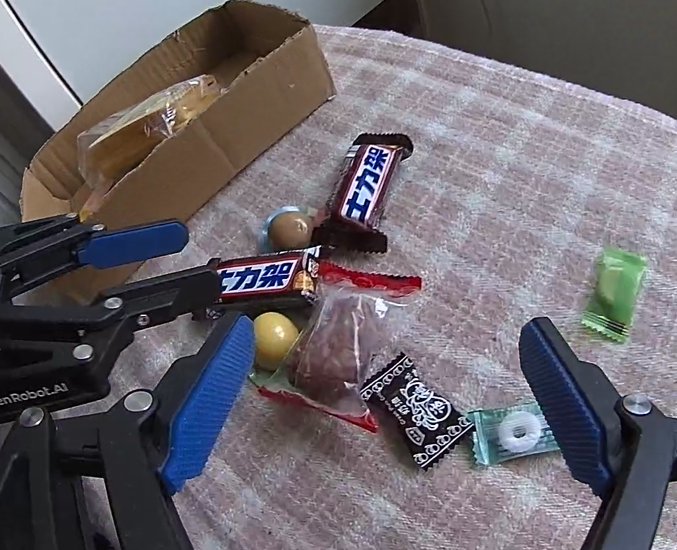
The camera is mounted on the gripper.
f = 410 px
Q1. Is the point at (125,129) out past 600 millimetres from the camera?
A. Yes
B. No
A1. B

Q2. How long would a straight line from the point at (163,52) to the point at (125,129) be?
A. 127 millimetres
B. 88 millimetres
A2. A

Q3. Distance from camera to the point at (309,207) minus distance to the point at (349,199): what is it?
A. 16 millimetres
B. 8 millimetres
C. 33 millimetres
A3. C

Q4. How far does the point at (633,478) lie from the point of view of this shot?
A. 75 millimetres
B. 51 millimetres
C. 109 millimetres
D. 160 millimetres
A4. B

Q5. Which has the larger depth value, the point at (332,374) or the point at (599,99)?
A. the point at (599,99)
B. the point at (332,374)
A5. A

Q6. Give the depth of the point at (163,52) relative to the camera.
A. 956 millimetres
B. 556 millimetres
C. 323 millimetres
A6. C

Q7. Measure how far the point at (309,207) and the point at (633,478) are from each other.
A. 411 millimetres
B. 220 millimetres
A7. B

